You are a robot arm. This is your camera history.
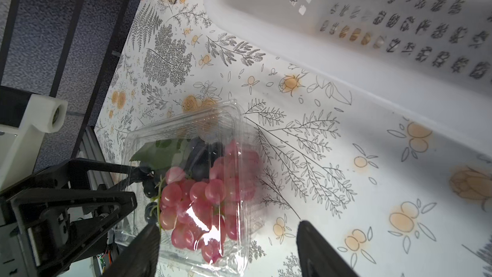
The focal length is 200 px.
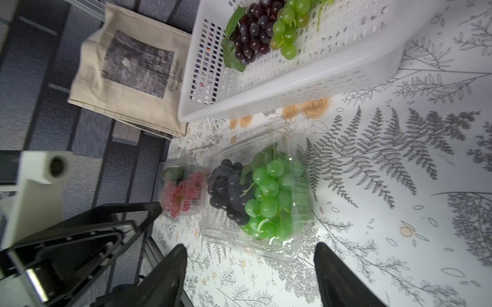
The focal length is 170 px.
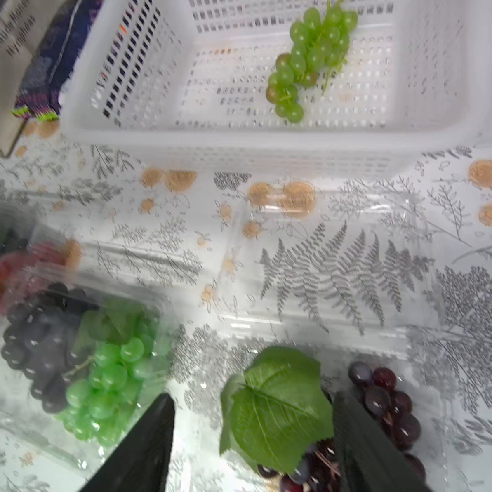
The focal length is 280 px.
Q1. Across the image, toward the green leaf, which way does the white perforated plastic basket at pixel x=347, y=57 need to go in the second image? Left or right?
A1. left

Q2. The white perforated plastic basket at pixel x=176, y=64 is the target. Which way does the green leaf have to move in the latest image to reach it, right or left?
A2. left

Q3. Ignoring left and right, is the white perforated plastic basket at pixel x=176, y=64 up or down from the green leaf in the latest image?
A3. up

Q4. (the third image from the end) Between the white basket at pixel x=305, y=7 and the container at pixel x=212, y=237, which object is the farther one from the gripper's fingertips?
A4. the white basket

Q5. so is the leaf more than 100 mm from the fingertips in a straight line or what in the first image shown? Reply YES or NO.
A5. YES

